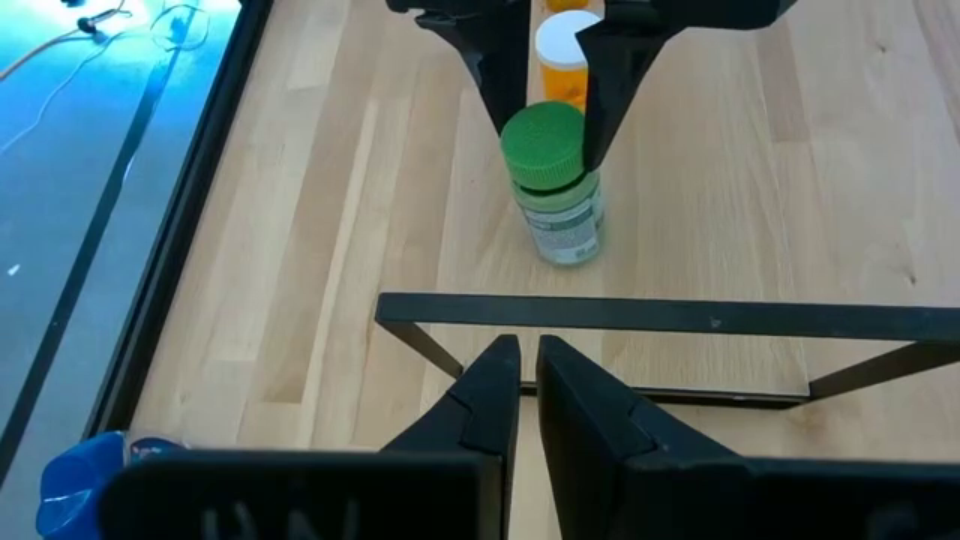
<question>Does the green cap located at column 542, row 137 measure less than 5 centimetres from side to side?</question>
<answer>Yes</answer>
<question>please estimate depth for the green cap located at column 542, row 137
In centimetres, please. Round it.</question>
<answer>23</answer>
